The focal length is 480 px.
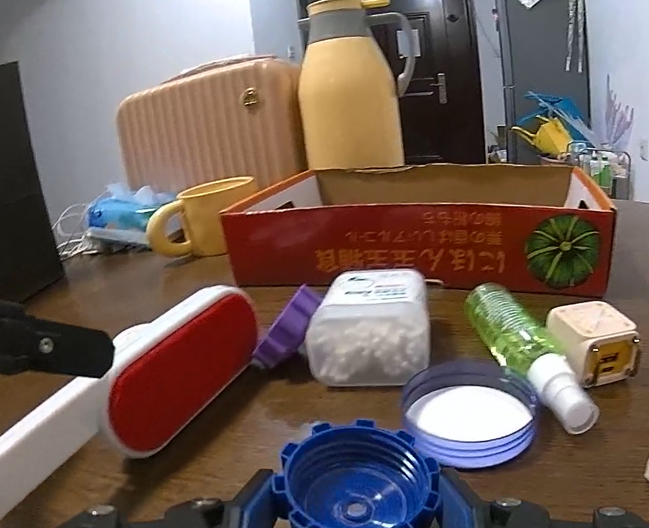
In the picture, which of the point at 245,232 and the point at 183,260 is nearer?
the point at 245,232

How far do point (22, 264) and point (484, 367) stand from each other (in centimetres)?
58.5

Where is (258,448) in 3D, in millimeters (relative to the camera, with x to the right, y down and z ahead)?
(-34, 90, 224)

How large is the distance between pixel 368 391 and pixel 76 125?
152.52 inches

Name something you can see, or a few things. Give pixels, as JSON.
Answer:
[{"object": "box", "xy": [421, 263]}]

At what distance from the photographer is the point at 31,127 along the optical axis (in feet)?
11.480

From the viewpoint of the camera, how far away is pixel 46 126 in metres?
3.448

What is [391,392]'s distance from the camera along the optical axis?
253 millimetres

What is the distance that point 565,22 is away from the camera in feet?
8.260

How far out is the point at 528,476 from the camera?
179mm

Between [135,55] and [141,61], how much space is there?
0.071 metres

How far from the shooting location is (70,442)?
0.187m

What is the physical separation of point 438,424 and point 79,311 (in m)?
0.413

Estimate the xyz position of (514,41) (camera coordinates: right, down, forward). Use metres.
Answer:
(1.153, -1.486, 2.685)

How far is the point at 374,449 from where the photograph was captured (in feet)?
0.462

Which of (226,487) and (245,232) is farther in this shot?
(245,232)

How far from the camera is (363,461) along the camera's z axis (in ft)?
0.464

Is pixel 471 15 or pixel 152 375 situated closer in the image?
pixel 152 375
